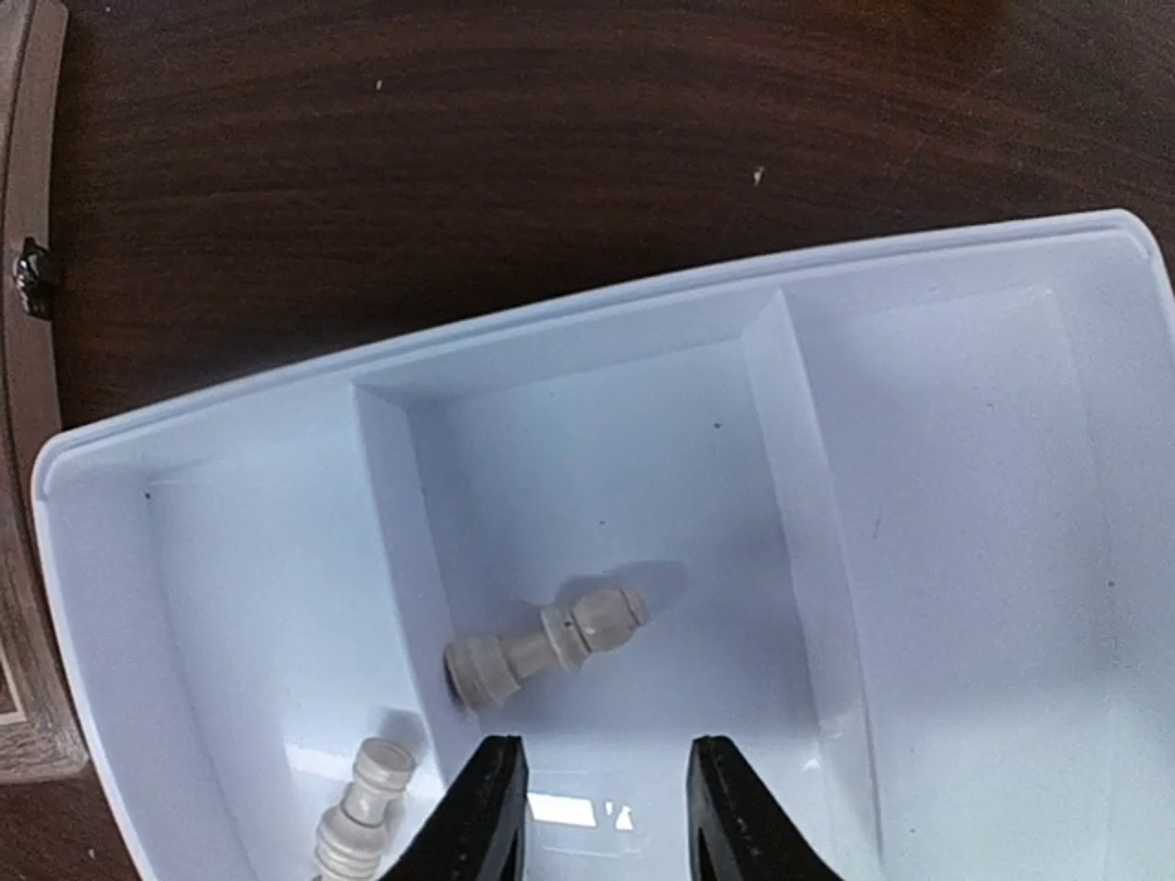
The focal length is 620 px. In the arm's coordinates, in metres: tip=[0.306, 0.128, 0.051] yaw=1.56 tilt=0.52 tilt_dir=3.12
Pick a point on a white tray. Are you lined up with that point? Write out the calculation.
White tray: pixel (874, 467)
Where the gripper would land: (605, 697)
Offset right in the picture ≈ 0.064 m
Offset up in the picture ≈ 0.051 m
Picture right, in the arm's axes = (cos(yaw), sin(yaw)) = (cos(1.56), sin(1.56)) = (0.011, 1.000)
Picture up, in the arm's axes = (-sin(yaw), cos(yaw)) = (-1.000, 0.011)
Move = offset right × picture right + offset up × picture up = 0.064 × (0.011, 1.000) + 0.051 × (-1.000, 0.011) = (-0.050, 0.065) m
Goal = tip + move = (0.306, 0.128) + (-0.050, 0.065) = (0.256, 0.193) m
Distance to move = √((-0.050)² + 0.065²) = 0.082 m
Lined up (within 0.02 m)? 0.082 ≥ 0.02, so no
